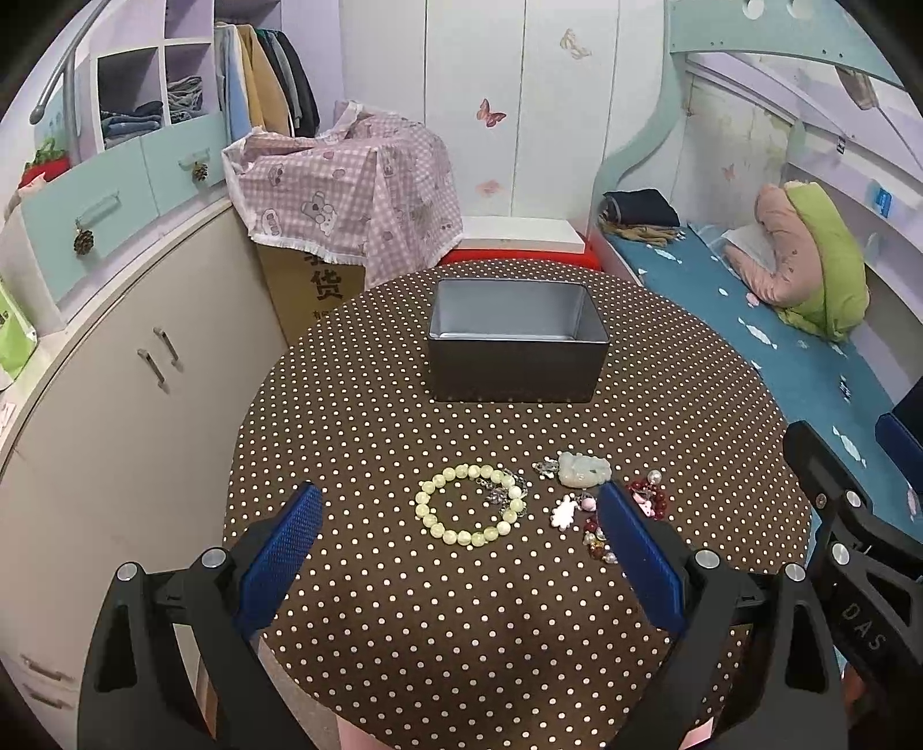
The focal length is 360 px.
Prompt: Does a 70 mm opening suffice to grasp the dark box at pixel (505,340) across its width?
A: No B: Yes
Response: A

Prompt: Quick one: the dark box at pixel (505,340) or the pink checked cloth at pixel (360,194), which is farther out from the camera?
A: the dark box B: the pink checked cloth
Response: B

